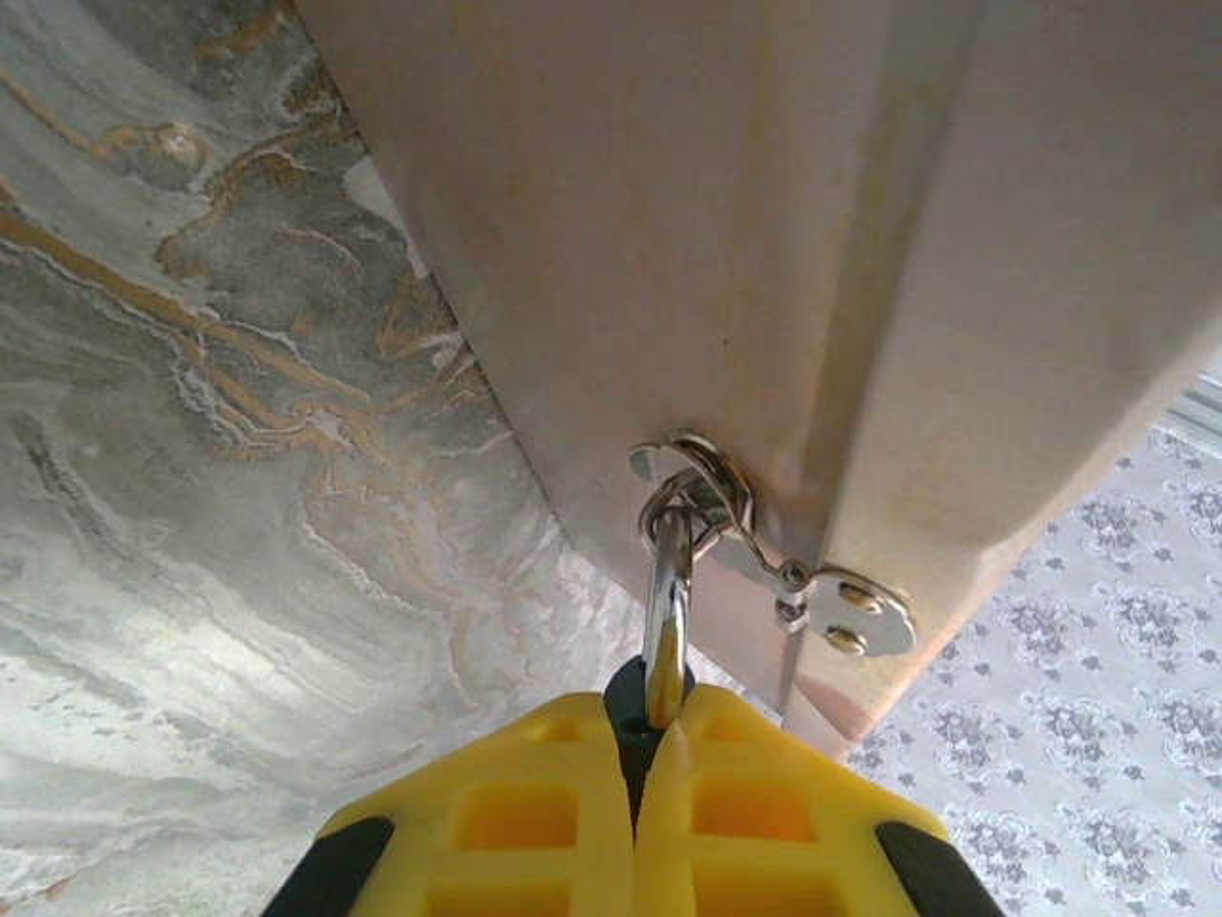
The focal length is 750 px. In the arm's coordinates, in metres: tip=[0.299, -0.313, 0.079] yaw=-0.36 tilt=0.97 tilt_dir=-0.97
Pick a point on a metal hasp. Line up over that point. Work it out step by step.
Metal hasp: at (860, 616)
Spot straight below the gripper: (321, 476)
Error right in the picture ≈ 0.025 m
Error up in the picture ≈ 0.015 m (as if seen from straight overhead; perspective puts the point's pixel below the landing spot)
Picture right, in the arm's axes = (cos(yaw), sin(yaw)) = (cos(-0.36), sin(-0.36)) = (0.936, -0.352)
Picture up, in the arm's axes = (-sin(yaw), cos(yaw)) = (0.352, 0.936)
Move = error right × picture right + error up × picture up = 0.025 × (0.936, -0.352) + 0.015 × (0.352, 0.936) = (0.029, 0.005) m
Target = tip + move = (0.299, -0.313) + (0.029, 0.005) = (0.328, -0.308) m
Distance to move = √(0.029² + 0.005²) = 0.029 m
Already lined up (within 0.02 m)? 0.029 ≥ 0.02, so no
